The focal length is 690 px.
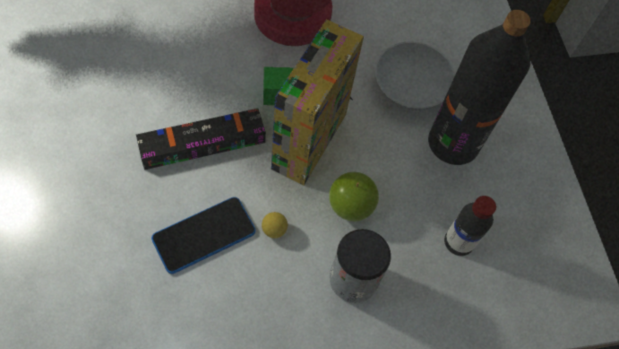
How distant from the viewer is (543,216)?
3.610ft

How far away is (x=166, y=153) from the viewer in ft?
3.48

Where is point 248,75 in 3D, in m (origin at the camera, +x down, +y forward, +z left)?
(-0.170, 1.182, 0.105)

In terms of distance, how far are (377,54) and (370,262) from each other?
44.9 centimetres

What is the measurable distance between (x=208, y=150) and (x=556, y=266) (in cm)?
57.1

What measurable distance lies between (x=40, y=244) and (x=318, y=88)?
476 mm

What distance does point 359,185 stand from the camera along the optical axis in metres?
1.02

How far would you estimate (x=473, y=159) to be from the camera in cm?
113.4

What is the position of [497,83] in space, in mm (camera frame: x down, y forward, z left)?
(-122, 928, -253)

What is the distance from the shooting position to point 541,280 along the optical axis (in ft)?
3.44

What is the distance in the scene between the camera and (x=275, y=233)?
1.02 meters

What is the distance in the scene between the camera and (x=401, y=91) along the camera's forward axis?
1.19 metres

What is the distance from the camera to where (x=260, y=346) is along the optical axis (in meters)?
0.97

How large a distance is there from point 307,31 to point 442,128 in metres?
0.30
